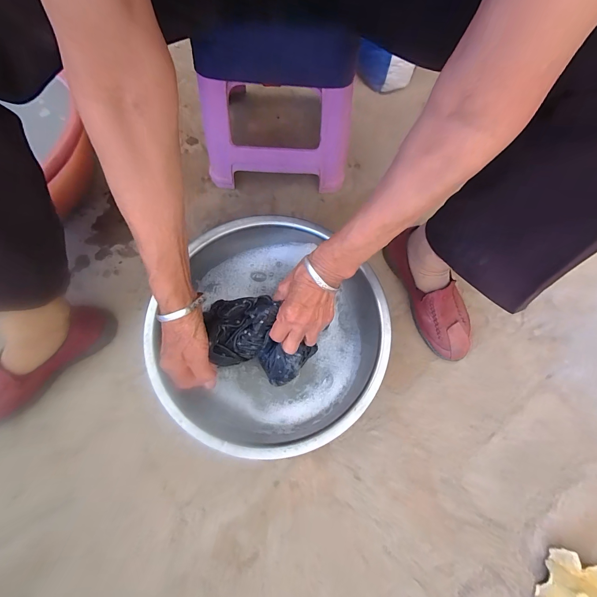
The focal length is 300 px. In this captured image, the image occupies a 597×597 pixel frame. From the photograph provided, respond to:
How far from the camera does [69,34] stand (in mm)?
203

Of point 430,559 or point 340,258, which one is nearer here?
point 340,258

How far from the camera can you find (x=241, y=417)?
46.9 cm

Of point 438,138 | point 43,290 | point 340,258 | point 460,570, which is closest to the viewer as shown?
point 438,138

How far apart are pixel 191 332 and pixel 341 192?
44.4cm

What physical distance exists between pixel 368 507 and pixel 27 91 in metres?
0.655

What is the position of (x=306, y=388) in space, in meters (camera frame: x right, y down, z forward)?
(0.013, 0.146, 0.484)

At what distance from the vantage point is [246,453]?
38.2cm

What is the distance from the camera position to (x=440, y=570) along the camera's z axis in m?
0.440

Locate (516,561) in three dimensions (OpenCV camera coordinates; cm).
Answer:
(32.5, 39.2, 44.4)

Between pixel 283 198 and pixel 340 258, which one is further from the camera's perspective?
pixel 283 198

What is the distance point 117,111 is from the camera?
9.57 inches

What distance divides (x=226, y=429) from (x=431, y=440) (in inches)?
13.13

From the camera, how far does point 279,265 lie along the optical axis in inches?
20.63

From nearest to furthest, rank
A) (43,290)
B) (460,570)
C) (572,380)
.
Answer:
1. (43,290)
2. (460,570)
3. (572,380)

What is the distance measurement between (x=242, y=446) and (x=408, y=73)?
839 millimetres

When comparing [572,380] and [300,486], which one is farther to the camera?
[572,380]

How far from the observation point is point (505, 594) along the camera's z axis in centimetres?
43.2

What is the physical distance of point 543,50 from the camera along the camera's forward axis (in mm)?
177

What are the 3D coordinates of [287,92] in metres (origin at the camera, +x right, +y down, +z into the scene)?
(-0.026, -0.475, 0.690)

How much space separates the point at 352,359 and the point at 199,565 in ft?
1.211

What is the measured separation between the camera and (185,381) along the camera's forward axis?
38.9 centimetres

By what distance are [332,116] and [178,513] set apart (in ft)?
2.157
